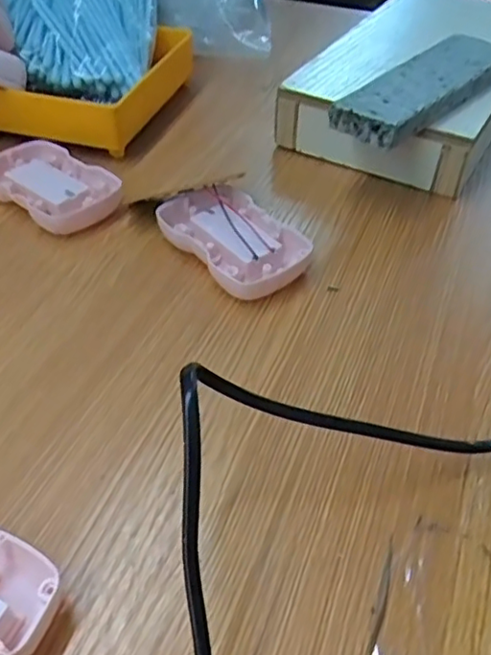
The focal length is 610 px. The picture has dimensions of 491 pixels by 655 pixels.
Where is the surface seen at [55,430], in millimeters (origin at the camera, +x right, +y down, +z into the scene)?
(-80, 43, 259)

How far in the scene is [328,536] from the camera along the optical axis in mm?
227

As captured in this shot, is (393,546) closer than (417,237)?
Yes

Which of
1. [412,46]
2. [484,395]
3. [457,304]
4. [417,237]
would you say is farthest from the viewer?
[412,46]

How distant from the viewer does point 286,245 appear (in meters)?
0.340

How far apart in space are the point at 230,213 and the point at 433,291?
0.398ft

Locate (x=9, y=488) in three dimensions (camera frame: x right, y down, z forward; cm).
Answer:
(-9.2, 6.3, 23.9)

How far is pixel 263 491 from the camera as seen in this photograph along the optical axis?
243mm

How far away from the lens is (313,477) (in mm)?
245

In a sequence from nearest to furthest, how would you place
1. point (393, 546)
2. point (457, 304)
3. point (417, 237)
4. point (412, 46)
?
point (393, 546)
point (457, 304)
point (417, 237)
point (412, 46)

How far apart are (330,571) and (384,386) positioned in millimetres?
93

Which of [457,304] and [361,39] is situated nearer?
[457,304]

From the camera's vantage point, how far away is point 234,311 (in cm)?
31.4

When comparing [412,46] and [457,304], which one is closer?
[457,304]

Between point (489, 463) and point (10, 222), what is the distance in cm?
29.6

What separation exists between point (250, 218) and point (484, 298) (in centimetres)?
13.6

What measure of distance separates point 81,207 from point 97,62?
0.453ft

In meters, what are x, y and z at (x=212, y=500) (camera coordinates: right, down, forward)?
(-0.013, 0.068, 0.240)

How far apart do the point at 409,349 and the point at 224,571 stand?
14.0 cm

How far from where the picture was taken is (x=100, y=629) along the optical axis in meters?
0.203

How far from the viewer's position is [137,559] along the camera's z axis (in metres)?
0.220

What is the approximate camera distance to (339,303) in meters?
0.318

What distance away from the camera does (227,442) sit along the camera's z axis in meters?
0.259
